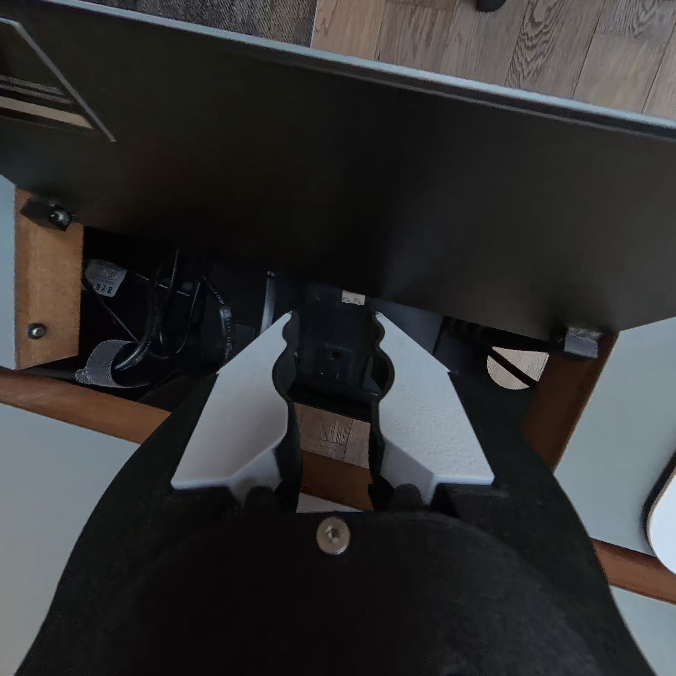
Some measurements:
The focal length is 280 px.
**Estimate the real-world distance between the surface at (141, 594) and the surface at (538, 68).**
107.5 cm

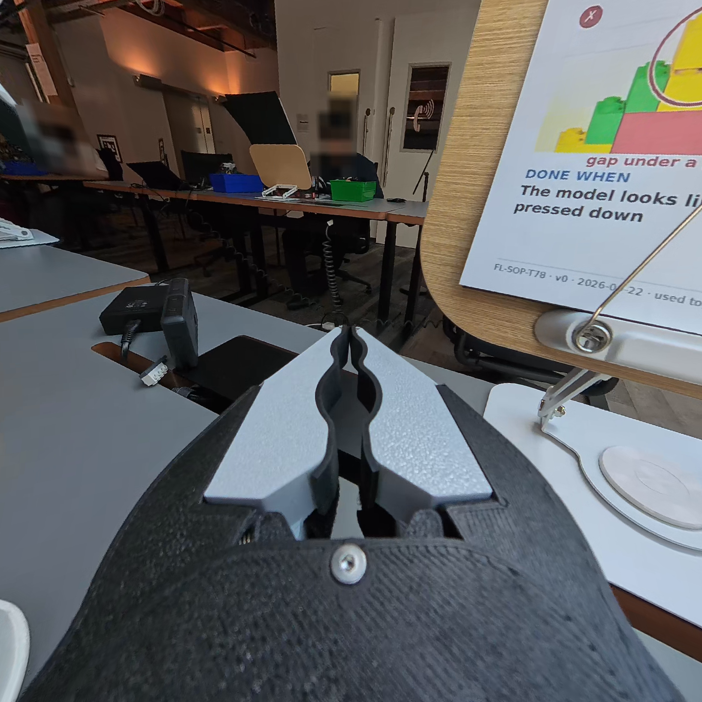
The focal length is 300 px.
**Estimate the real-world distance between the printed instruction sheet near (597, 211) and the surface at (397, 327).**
199.6 cm

